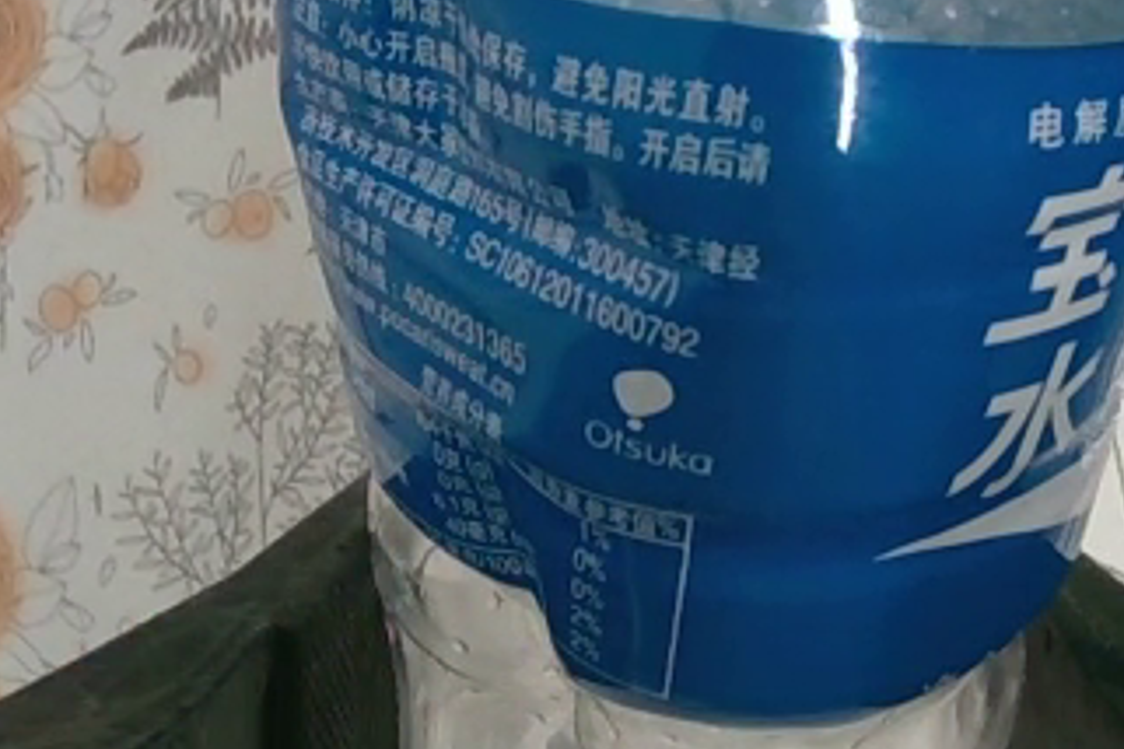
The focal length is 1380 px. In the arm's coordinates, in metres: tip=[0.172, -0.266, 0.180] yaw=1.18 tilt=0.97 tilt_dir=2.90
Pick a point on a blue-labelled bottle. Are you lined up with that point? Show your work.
Blue-labelled bottle: at (744, 330)
Going straight down, the gripper lands at: (688, 504)
Error right in the picture ≈ 0.021 m
Error up in the picture ≈ 0.012 m
Picture right, in the arm's axes = (cos(yaw), sin(yaw)) = (cos(1.18), sin(1.18)) = (0.381, 0.925)
Picture up, in the arm's axes = (-sin(yaw), cos(yaw)) = (-0.925, 0.381)
Move = error right × picture right + error up × picture up = 0.021 × (0.381, 0.925) + 0.012 × (-0.925, 0.381) = (-0.003, 0.024) m
New position = tip + move = (0.172, -0.266) + (-0.003, 0.024) = (0.169, -0.242) m
Distance to move = √((-0.003)² + 0.024²) = 0.024 m
Lined up (within 0.02 m)? 0.024 ≥ 0.02, so no
